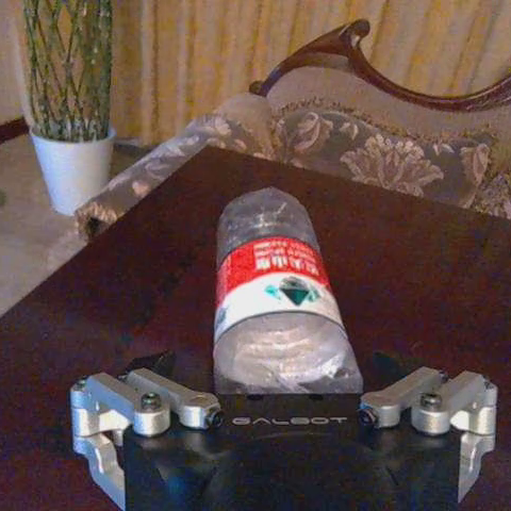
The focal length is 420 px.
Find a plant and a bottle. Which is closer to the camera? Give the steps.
Plant: at (67, 31), depth ≈ 159.4 cm
Bottle: at (280, 341), depth ≈ 18.7 cm
Depths: 18.7 < 159.4
Closer: bottle
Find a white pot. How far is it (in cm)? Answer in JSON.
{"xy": [75, 167], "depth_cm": 168.0}
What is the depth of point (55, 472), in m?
0.177
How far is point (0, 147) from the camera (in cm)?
226.0
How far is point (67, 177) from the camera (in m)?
1.698
